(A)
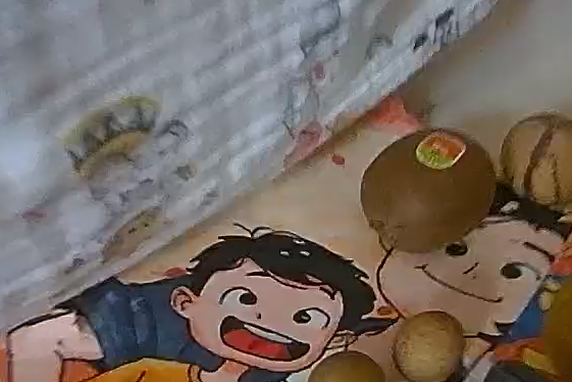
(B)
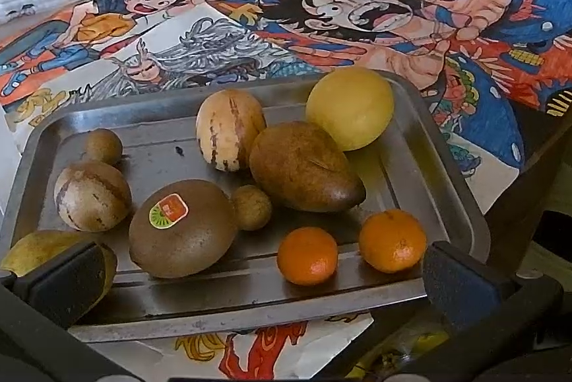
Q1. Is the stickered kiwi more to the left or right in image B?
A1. left

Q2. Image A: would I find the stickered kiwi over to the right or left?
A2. right

